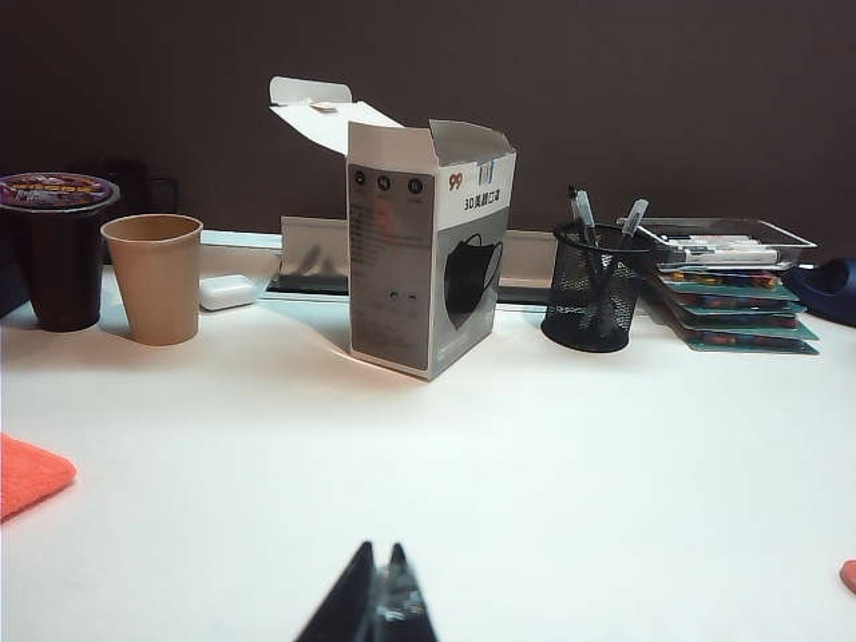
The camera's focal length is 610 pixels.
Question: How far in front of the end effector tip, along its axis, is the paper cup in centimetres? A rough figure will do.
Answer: about 37 centimeters

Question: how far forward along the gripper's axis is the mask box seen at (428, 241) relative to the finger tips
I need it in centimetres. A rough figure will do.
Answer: about 35 centimeters

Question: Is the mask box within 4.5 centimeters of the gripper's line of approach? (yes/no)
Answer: no

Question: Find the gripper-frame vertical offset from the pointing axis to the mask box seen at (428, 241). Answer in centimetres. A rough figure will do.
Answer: down: 8 centimeters

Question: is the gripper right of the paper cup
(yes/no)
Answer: yes

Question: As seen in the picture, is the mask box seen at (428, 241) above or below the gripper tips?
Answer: above

